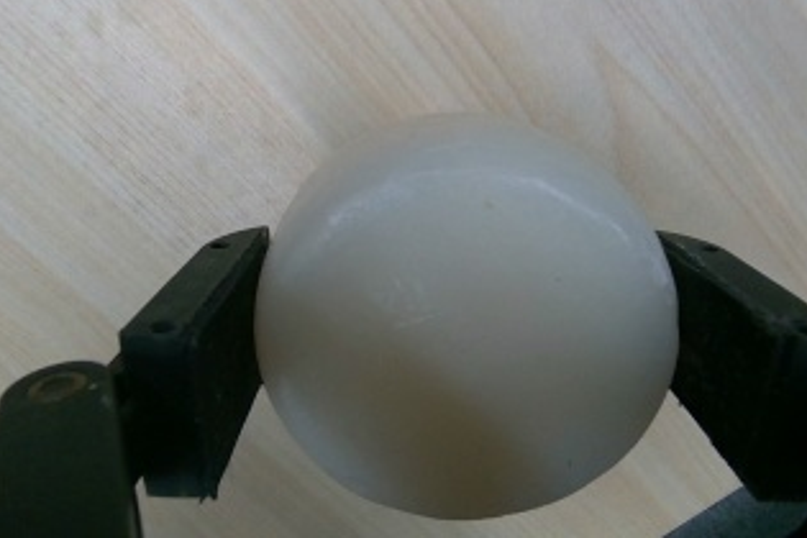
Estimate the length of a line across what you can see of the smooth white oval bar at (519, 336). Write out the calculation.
Physical size ≈ 5.8 cm
Edges: (271, 254), (667, 386)
Size in the image = √((667 - 271)² + (386 - 254)²) = 417 px
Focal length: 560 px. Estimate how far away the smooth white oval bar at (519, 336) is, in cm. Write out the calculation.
Depth = focal length × physical size / size in the image = 560 × 5.8 / 417 = 7.8 cm
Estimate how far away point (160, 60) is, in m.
0.139
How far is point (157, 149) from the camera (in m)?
0.146
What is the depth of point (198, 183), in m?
0.148
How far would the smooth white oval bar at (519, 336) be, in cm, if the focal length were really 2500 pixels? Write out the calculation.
Depth = focal length × physical size / size in the image = 2500 × 5.8 / 417 = 34.8 cm
